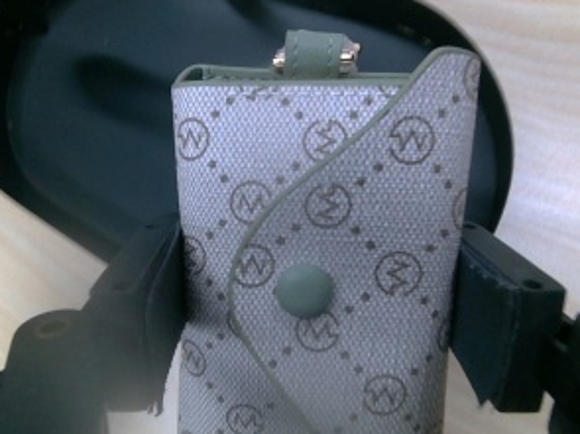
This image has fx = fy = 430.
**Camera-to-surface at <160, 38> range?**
0.227 meters

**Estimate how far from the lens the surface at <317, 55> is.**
0.084 meters

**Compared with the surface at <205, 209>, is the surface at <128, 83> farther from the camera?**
Yes

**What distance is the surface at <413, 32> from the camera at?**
0.180 meters

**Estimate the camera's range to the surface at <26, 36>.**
0.258 meters

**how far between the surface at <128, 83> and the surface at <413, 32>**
0.150 meters

